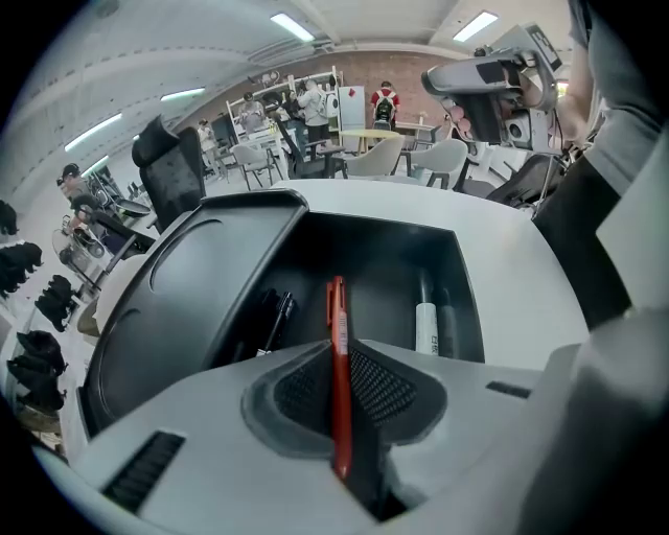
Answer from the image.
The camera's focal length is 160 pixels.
What distance separates the raised lid seen at (x=200, y=283) from the camera? (in millimetres) Use a full sentence. Not visible? Then just say n/a.
Along the camera's viewing axis, the raised lid seen at (x=200, y=283) is 79mm out.
